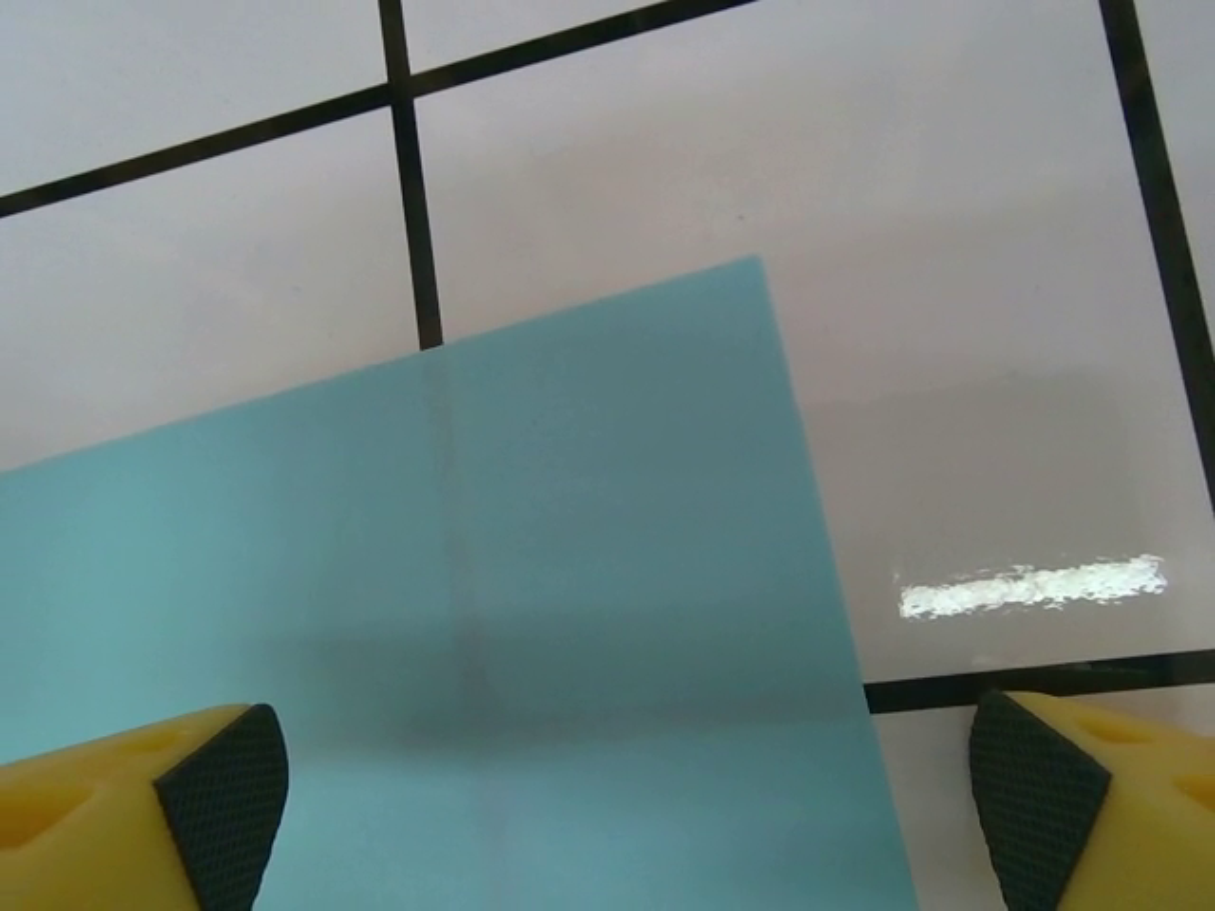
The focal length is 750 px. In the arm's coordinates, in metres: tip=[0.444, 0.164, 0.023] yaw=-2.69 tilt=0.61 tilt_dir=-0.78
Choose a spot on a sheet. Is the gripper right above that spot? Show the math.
Sheet: at (572, 629)
Going straight down, the gripper lands at: (640, 720)
Error right in the picture ≈ -0.010 m
Error up in the picture ≈ 0.012 m
Picture right, in the arm's axes = (cos(yaw), sin(yaw)) = (cos(-2.69), sin(-2.69)) = (-0.900, -0.436)
Picture up, in the arm's axes = (-sin(yaw), cos(yaw)) = (0.436, -0.900)
Move = error right × picture right + error up × picture up = -0.010 × (-0.900, -0.436) + 0.012 × (0.436, -0.900) = (0.014, -0.006) m
Goal = tip + move = (0.444, 0.164) + (0.014, -0.006) = (0.458, 0.158) m
Length of the move = √(0.014² + (-0.006)²) = 0.015 m
Lined up (within 0.02 m)? 0.015 < 0.02, so yes
